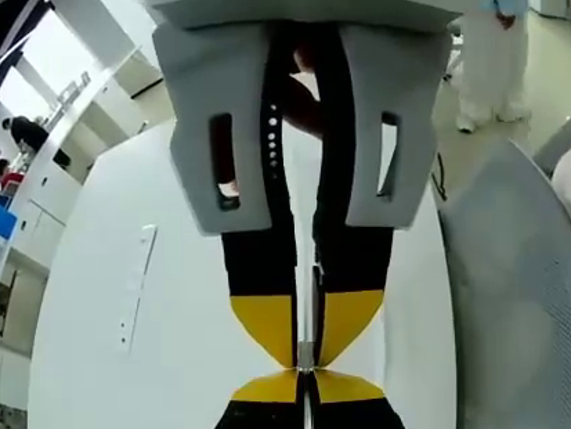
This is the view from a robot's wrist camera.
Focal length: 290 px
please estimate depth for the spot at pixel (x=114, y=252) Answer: 65.6 cm
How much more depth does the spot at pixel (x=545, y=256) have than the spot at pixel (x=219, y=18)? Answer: 14.9 cm
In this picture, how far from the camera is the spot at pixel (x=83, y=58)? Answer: 307.0 cm
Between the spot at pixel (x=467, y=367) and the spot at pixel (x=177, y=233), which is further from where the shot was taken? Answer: the spot at pixel (x=177, y=233)
